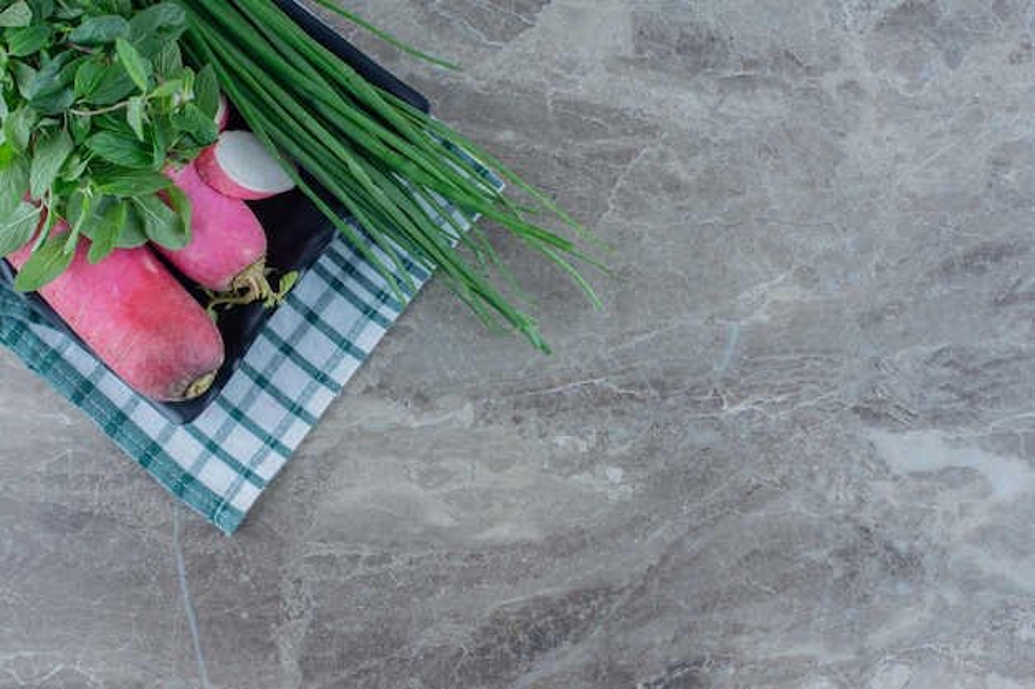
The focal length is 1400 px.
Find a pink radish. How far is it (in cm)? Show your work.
Position in the image: (136, 321)
Edge pixels: (30, 243), (214, 379)
Size in the image = √((214 - 30)² + (379 - 243)²) = 229 px
Actual size ≈ 12.0 cm
Depth = focal length · actual size / size in the image = 1400 · 12.0 / 229 = 73.4 cm
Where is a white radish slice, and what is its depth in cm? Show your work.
Position in the image: (243, 167)
Edge pixels: (200, 152), (293, 184)
Size in the image = √((293 - 200)² + (184 - 152)²) = 98 px
Actual size ≈ 5.2 cm
Depth = focal length · actual size / size in the image = 1400 · 5.2 / 98 = 74.3 cm
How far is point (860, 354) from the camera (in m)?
0.89
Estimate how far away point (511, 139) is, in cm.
87.7
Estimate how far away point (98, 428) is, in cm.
85.9
